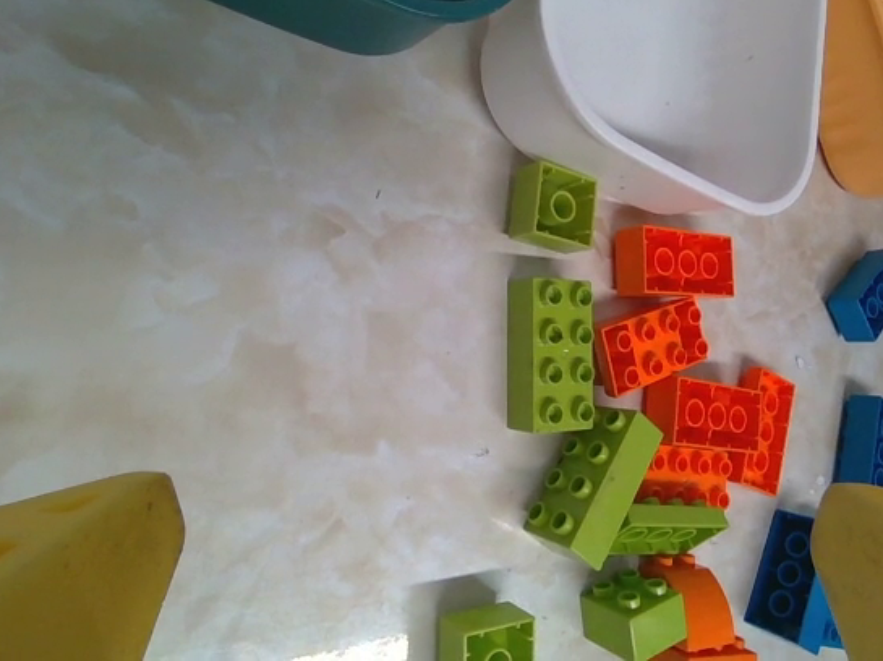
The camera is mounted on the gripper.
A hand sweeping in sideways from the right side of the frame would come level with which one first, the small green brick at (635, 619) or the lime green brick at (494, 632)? The small green brick.
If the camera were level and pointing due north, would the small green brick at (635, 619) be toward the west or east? East.
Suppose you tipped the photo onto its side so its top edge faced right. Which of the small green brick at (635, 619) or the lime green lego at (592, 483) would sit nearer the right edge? The lime green lego.
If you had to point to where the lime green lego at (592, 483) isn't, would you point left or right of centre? Left.
